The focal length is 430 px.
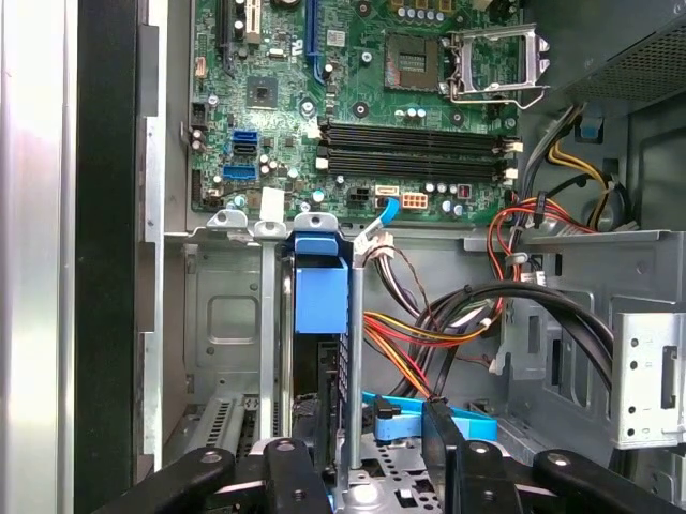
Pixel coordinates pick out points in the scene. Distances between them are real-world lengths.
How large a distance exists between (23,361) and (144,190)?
23.9 centimetres

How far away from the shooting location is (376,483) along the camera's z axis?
0.705ft

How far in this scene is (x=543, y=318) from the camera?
0.292 meters

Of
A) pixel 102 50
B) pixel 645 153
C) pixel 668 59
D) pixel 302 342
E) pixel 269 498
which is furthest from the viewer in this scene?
pixel 645 153

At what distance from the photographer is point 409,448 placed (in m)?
0.254

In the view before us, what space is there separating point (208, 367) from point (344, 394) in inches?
6.71

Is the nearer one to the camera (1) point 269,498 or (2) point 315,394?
(1) point 269,498

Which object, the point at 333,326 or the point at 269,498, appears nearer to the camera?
the point at 269,498

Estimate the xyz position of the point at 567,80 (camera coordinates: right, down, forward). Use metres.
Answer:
(0.155, -0.125, 0.289)

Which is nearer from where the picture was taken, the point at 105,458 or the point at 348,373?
the point at 105,458

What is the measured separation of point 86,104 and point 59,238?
203mm

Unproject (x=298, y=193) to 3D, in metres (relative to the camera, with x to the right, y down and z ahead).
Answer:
(-0.032, -0.050, 0.307)

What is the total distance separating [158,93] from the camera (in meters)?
0.150

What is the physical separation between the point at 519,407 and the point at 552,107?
0.780 feet

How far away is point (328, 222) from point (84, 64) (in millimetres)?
99

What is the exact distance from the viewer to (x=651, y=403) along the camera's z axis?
7.40 inches

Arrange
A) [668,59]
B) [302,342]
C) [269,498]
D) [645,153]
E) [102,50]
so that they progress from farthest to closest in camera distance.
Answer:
1. [645,153]
2. [668,59]
3. [302,342]
4. [102,50]
5. [269,498]

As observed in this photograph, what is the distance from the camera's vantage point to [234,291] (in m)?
0.317

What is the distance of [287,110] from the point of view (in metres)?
0.306

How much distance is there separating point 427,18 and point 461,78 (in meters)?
0.053

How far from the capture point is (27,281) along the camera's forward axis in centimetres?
29.9

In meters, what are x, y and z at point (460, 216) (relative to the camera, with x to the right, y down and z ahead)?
(0.090, -0.035, 0.326)

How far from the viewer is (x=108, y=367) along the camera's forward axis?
14.4 centimetres
